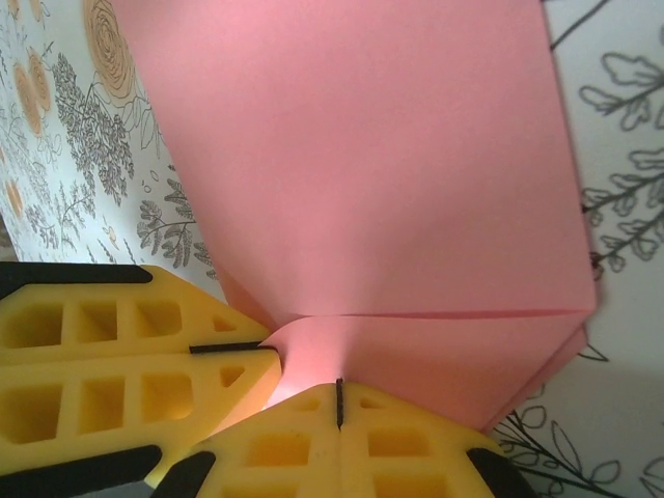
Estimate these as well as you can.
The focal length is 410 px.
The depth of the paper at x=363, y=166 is 7.1 centimeters.
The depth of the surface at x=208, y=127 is 10.2 centimeters.
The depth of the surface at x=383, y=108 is 6.5 centimeters.
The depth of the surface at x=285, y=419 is 7.3 centimeters.
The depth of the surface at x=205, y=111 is 10.0 centimeters.
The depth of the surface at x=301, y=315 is 9.7 centimeters.
